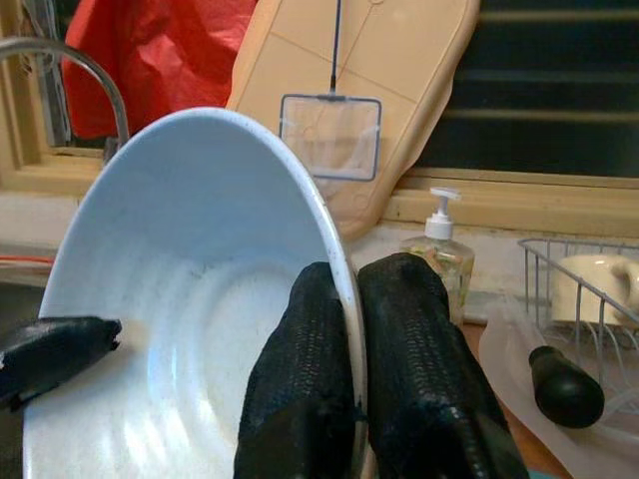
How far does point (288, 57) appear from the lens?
0.53 m

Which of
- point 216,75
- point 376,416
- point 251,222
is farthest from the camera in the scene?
point 216,75

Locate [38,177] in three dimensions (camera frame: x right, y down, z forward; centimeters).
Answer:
(-47.6, -10.1, 68.0)

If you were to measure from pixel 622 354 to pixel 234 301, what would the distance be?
1.401 ft

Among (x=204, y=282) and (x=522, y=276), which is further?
(x=522, y=276)

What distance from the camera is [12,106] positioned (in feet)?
2.20

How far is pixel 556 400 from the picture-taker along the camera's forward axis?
30.3 cm

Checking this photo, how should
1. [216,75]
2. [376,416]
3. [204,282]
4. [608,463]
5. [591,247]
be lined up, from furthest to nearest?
[216,75] > [591,247] > [608,463] > [204,282] > [376,416]

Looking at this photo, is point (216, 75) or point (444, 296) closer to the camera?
point (444, 296)

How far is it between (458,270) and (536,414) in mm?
144

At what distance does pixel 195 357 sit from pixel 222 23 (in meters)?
0.53

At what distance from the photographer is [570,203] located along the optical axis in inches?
20.41

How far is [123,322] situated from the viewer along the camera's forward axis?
0.591 ft

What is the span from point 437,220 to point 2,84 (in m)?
0.72

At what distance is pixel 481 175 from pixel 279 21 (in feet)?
1.15

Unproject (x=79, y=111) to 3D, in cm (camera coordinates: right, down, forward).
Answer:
(-36.0, -18.8, 60.2)

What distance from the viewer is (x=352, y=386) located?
63mm

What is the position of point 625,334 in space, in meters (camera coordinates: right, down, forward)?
(0.306, 0.098, 0.397)

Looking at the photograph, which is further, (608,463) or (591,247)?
(591,247)

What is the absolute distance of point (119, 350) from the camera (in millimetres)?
178

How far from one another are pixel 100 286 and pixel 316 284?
0.14 meters

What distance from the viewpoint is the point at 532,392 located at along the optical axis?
35.3 cm

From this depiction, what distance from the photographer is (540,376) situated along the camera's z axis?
1.072ft
